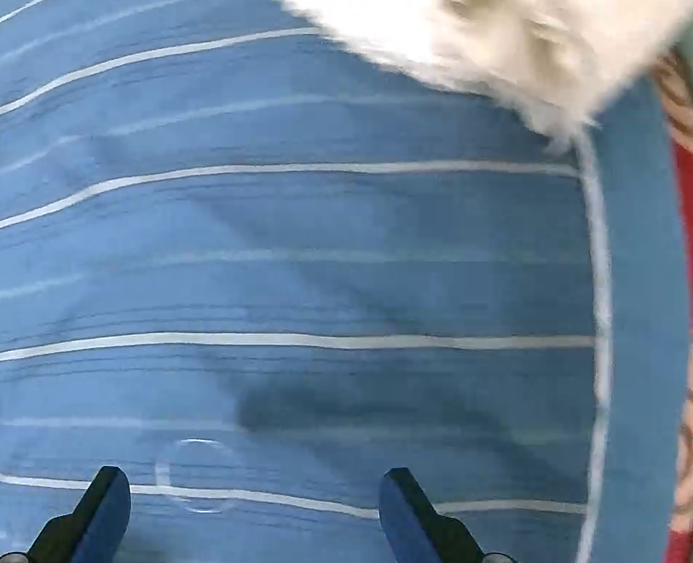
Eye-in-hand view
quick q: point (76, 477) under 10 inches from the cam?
yep
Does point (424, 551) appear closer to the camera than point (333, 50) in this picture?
yep
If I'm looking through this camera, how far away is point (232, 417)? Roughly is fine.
approx. 6 inches
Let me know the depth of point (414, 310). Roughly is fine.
approx. 6 inches
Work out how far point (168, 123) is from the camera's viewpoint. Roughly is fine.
approx. 7 inches
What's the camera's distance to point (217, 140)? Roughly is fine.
approx. 6 inches
